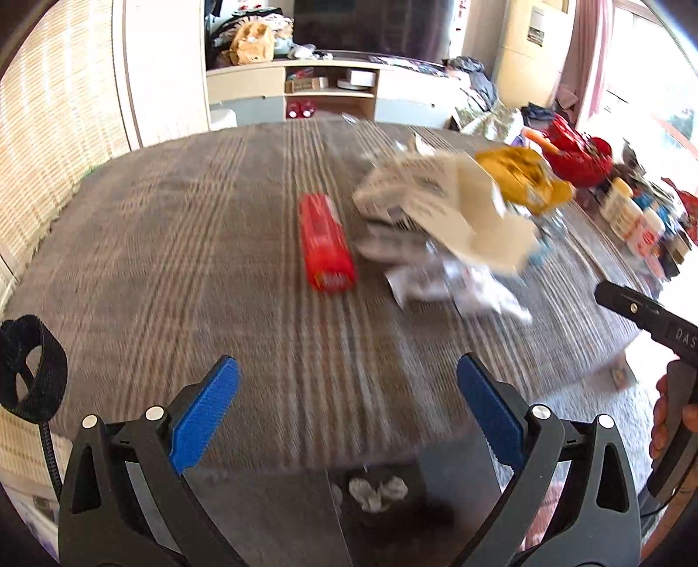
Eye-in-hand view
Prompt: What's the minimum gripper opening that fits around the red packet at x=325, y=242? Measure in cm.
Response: 3.3 cm.

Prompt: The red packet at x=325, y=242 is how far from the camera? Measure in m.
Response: 0.185 m.

